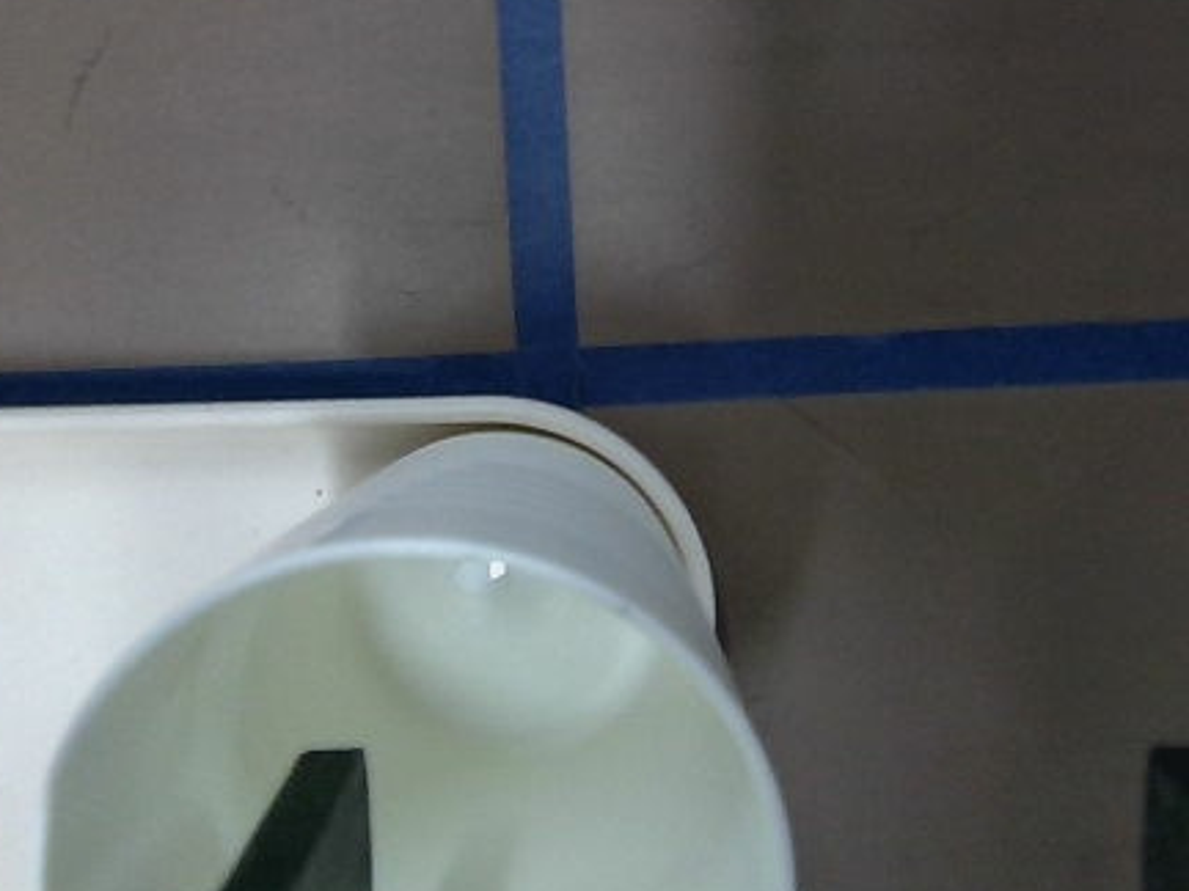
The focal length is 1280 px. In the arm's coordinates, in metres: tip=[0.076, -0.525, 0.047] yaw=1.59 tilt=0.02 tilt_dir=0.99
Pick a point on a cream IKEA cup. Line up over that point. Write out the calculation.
Cream IKEA cup: pixel (458, 686)
Where the gripper would land: (742, 622)
Error right in the image ≈ -0.047 m
Error up in the image ≈ -0.010 m
Image right, in the arm's axes = (cos(yaw), sin(yaw)) = (cos(1.59), sin(1.59)) = (-0.019, 1.000)
Image up, in the arm's axes = (-sin(yaw), cos(yaw)) = (-1.000, -0.019)
Move = error right * image right + error up * image up = -0.047 * (-0.019, 1.000) + (-0.010) * (-1.000, -0.019) = (0.011, -0.047) m
Goal = tip + move = (0.076, -0.525) + (0.011, -0.047) = (0.087, -0.572) m
Distance to move = sqrt(0.011^2 + (-0.047)^2) = 0.048 m
Lined up before the move (within 0.02 m)? 0.048 >= 0.02, so no
